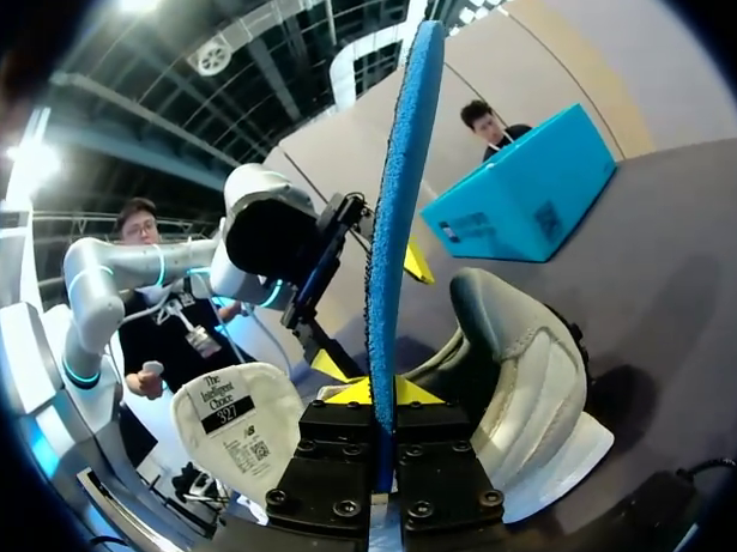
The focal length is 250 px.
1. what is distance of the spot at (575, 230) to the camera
0.259 meters
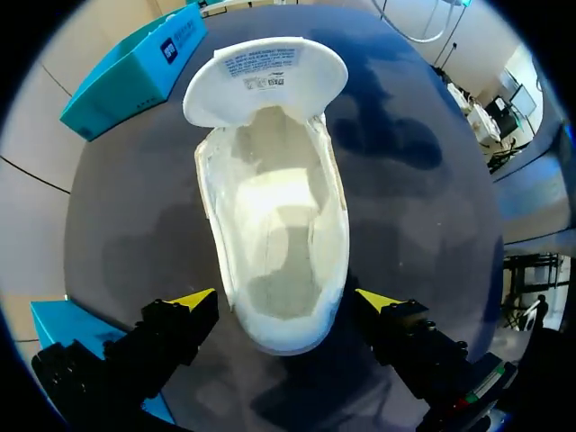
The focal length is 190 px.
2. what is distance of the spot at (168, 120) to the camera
0.243 meters
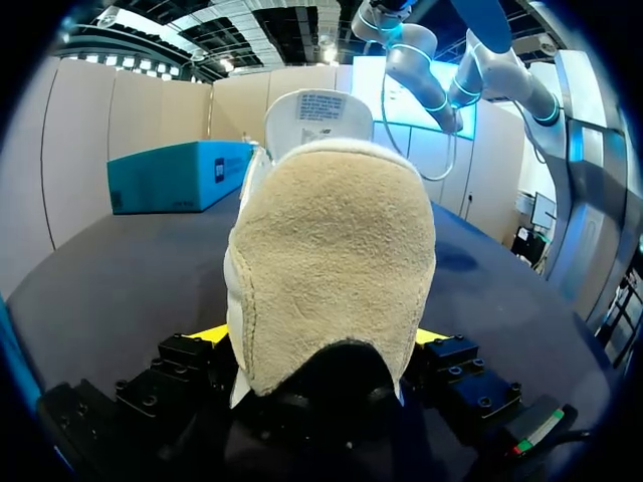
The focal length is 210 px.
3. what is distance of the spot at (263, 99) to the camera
1.981 meters
